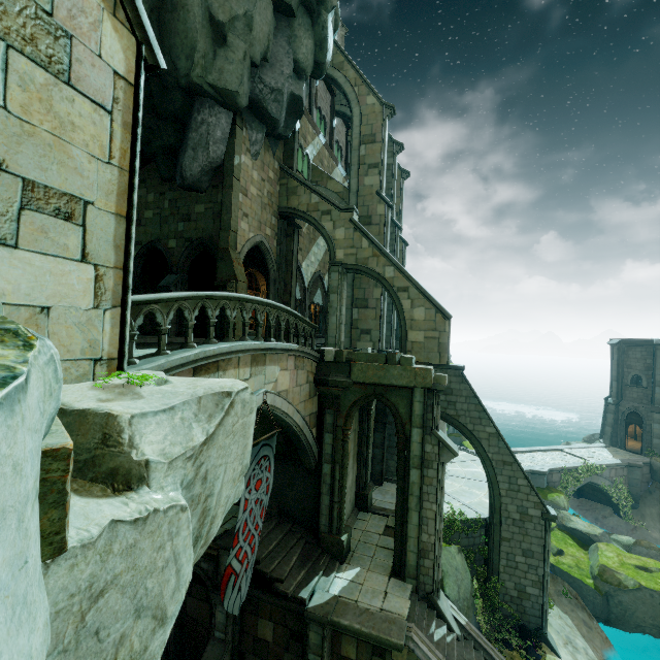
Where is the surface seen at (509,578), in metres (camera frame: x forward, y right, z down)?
(14.30, 7.80, 10.75)

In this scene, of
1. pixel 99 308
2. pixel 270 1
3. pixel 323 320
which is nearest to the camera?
pixel 99 308

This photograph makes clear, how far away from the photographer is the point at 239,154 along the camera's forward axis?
15.4 meters

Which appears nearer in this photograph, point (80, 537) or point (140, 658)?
point (80, 537)

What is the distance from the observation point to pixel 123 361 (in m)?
4.78

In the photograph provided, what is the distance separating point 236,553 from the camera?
29.2ft

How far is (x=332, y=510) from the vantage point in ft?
42.5

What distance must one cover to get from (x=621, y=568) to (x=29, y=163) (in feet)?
85.3

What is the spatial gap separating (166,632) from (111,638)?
56cm

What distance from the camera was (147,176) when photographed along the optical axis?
16.9 metres

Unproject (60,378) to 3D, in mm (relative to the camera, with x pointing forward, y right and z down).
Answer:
(1383, -1130, 205)

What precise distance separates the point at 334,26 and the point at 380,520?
25252 mm

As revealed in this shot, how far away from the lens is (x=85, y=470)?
2932 millimetres

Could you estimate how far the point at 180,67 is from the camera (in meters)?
13.7

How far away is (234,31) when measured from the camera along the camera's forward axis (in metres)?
13.9

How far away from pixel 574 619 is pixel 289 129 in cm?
2837

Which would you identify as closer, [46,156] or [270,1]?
[46,156]

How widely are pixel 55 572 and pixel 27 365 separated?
6.47ft

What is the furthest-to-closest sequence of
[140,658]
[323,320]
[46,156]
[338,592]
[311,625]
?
[323,320] > [338,592] > [311,625] > [46,156] > [140,658]

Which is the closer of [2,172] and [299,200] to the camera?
[2,172]

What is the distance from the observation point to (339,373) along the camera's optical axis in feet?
42.9

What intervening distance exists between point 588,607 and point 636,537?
12518 mm

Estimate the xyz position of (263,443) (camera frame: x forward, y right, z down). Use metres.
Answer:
(9.37, -1.89, 3.23)
